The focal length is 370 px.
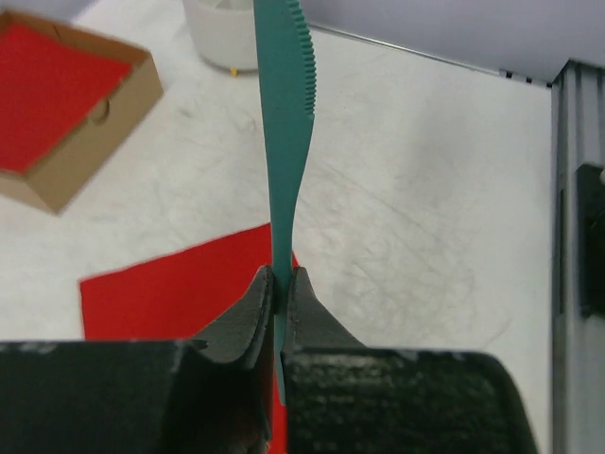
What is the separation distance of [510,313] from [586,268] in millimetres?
97

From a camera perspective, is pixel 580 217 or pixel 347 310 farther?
pixel 580 217

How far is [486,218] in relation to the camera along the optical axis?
404 millimetres

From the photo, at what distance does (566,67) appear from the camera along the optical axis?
21.65 inches

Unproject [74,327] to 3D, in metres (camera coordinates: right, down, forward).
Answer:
(-0.201, 0.086, 0.327)

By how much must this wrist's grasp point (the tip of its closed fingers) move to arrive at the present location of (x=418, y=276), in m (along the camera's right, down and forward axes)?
(0.121, 0.028, 0.217)

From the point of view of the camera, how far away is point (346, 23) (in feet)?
2.02

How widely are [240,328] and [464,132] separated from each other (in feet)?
1.53

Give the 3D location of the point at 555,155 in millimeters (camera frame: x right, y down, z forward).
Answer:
(317, -94, 457)

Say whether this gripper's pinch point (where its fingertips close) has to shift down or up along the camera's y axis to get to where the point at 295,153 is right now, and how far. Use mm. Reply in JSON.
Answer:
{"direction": "up", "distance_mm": 38}

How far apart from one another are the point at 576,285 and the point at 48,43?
2.203 feet

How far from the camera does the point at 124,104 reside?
0.41 meters

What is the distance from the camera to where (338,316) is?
34.3 centimetres

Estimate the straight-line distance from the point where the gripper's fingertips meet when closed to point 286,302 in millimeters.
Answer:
46

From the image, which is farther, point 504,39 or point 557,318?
point 504,39

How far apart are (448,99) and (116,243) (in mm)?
446

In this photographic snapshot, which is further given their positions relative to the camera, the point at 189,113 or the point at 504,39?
the point at 504,39

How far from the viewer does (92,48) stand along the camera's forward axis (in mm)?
463

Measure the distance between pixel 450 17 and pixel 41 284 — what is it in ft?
2.07

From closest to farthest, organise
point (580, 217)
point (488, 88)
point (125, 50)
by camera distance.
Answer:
point (580, 217) → point (125, 50) → point (488, 88)

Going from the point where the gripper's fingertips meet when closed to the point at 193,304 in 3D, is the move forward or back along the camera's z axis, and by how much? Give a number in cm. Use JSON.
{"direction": "forward", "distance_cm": 19.1}

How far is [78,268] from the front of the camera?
14.00 inches

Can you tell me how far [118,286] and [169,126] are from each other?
20.8 cm

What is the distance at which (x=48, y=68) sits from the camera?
0.45 metres

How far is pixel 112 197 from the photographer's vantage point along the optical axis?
39.8cm

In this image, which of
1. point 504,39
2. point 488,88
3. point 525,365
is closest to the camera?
point 525,365

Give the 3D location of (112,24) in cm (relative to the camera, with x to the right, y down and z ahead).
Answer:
(-28.4, -31.2, 55.3)
